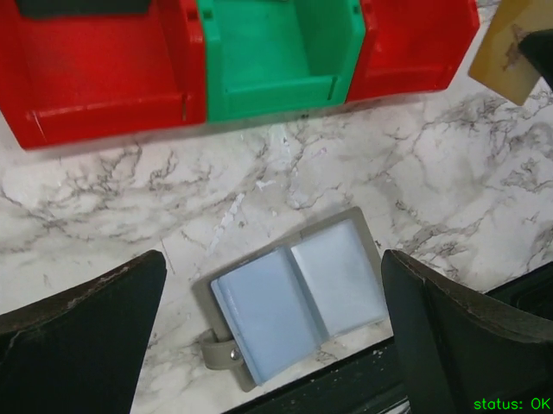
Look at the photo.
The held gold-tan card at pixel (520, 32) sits 26 centimetres from the camera.
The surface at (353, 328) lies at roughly 33 centimetres from the camera.
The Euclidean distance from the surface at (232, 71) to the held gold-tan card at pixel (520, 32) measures 22 centimetres.
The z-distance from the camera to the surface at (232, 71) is 32 centimetres.
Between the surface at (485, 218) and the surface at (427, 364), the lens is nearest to the surface at (427, 364).
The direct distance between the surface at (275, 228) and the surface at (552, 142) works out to 39 centimetres.
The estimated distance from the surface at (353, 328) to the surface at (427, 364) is 24 centimetres.
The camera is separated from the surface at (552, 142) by 46 centimetres.
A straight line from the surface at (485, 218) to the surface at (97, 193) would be 39 centimetres long.
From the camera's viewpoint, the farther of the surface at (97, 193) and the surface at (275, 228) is the surface at (275, 228).
